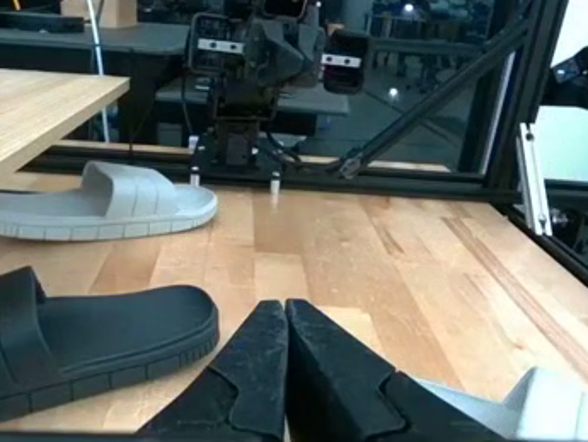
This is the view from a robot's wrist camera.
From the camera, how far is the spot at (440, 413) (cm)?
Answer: around 6.4 cm
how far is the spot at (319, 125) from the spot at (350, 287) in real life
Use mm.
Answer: around 568 mm
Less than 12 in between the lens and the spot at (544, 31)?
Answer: no
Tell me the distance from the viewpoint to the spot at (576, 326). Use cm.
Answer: around 50.3 cm
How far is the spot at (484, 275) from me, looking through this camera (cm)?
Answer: around 57.8 cm
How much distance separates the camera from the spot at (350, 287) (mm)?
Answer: around 517 mm
